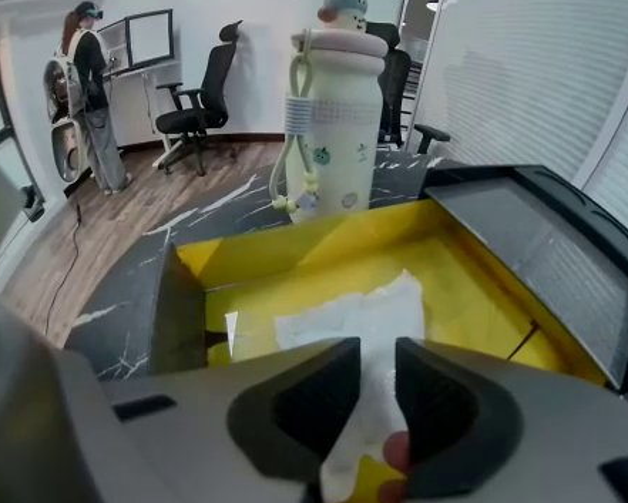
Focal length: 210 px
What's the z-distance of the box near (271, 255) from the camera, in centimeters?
Roughly 16.2 centimeters

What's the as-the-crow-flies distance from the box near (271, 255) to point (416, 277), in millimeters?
Roughly 116 millimeters

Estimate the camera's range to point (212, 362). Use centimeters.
Roughly 13.9 centimeters

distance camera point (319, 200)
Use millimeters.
Roughly 169 millimeters

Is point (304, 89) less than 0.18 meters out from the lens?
Yes

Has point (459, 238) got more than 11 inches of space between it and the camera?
No

